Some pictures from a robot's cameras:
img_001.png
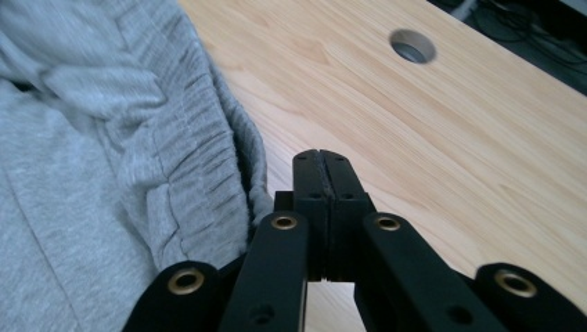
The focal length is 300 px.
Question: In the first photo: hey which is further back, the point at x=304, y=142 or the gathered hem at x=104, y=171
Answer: point at x=304, y=142

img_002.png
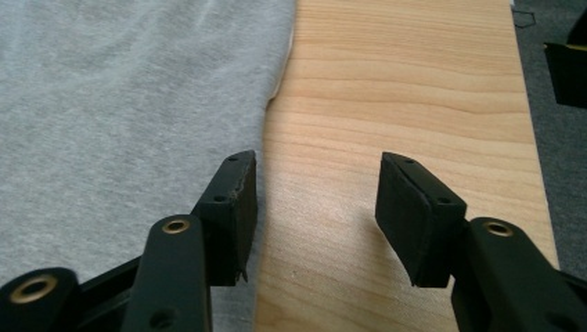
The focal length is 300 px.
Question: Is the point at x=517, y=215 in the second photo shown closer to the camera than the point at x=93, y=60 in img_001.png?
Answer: yes

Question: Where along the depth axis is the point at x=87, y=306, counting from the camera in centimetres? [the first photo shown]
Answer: 15.3

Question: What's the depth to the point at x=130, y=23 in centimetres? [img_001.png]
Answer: 19.3

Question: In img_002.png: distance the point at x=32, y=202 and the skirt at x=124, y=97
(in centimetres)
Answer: 6.3

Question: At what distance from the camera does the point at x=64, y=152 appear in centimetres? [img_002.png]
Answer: 13.6

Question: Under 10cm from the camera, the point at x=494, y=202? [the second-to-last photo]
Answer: no

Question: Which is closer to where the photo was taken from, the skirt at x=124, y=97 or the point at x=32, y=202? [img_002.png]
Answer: point at x=32, y=202

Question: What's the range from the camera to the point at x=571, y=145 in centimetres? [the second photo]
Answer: 88.2

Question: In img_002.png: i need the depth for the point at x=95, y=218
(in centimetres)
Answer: 12.0

